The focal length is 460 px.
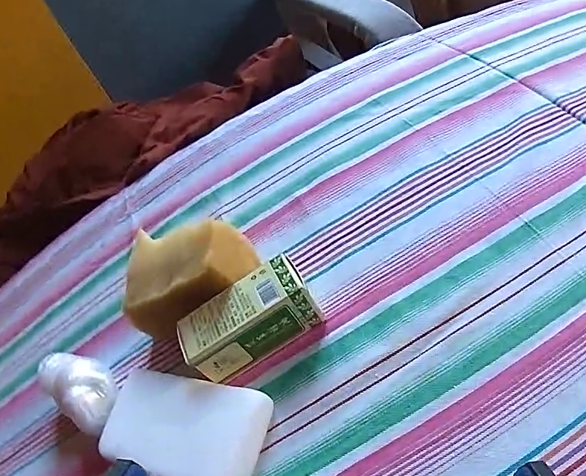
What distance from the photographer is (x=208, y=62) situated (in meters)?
0.863

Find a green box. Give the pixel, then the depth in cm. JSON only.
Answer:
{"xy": [249, 323], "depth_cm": 22.2}

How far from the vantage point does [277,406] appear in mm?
217

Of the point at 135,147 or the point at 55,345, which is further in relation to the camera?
the point at 135,147

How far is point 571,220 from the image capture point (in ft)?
0.724

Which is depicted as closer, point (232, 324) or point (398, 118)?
point (232, 324)

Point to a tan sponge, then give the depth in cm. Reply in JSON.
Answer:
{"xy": [189, 275], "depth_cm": 23.8}

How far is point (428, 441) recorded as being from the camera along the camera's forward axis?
175 millimetres

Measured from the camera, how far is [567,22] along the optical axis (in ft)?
1.194

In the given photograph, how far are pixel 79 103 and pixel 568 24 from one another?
0.835 meters

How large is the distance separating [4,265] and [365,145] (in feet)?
1.549

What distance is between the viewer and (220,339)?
0.221 meters

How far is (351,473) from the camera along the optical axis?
0.179m

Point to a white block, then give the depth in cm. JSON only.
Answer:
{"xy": [189, 444], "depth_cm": 20.2}

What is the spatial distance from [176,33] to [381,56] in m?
0.560

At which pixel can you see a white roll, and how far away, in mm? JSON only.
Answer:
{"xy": [76, 387], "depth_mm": 240}

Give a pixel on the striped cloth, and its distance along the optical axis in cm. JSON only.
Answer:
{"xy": [554, 227], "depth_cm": 22.2}

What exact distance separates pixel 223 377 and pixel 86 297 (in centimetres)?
17.8

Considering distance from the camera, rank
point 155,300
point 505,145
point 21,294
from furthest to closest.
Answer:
1. point 21,294
2. point 505,145
3. point 155,300

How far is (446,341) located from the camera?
0.204m

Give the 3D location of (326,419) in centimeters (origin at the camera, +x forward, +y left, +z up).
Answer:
(20.1, -1.5, -8.4)

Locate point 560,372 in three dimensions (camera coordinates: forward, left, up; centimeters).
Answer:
(17.0, -11.7, -5.5)
